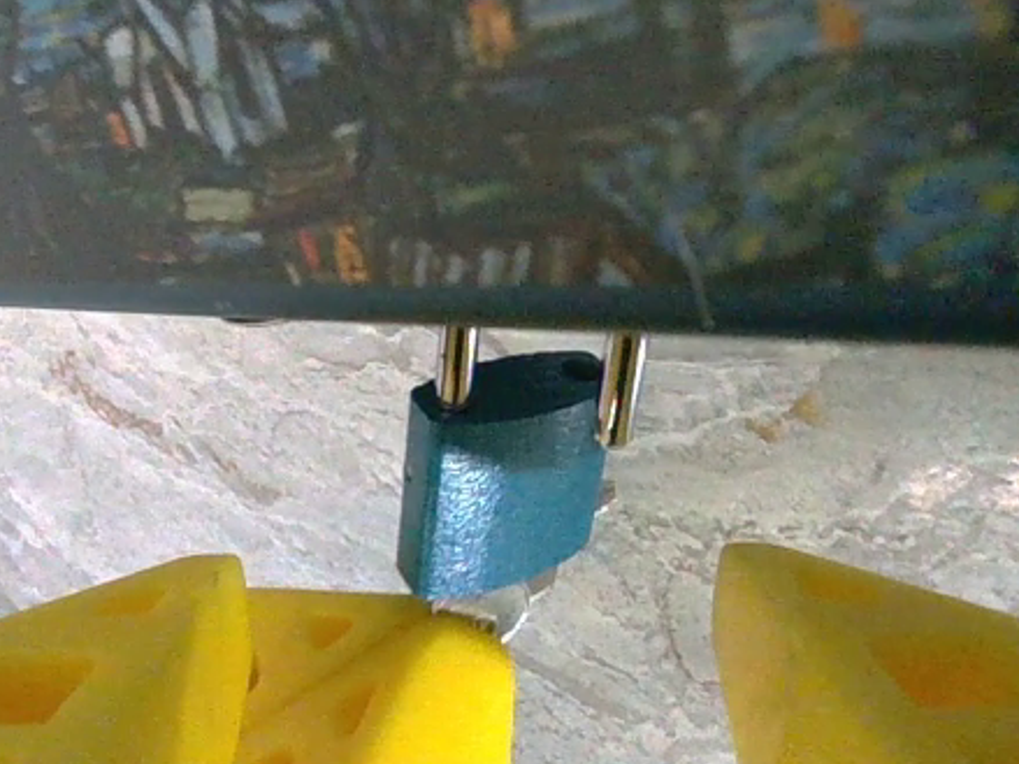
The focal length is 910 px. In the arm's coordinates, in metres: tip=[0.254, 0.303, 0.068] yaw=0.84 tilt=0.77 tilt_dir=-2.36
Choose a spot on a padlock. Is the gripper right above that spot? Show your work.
Padlock: at (502, 481)
Going straight down, the gripper lands at: (543, 547)
Gap right in the picture ≈ -0.003 m
Gap up in the picture ≈ 0.009 m
Picture right, in the arm's axes = (cos(yaw), sin(yaw)) = (cos(0.84), sin(0.84)) = (0.667, 0.745)
Picture up, in the arm's axes = (-sin(yaw), cos(yaw)) = (-0.745, 0.667)
Move = gap right × picture right + gap up × picture up = -0.003 × (0.667, 0.745) + 0.009 × (-0.745, 0.667) = (-0.009, 0.004) m
Target = tip + move = (0.254, 0.303) + (-0.009, 0.004) = (0.245, 0.307) m
Length of the move = √((-0.009)² + 0.004²) = 0.010 m
Lined up (within 0.02 m)? 0.010 < 0.02, so yes
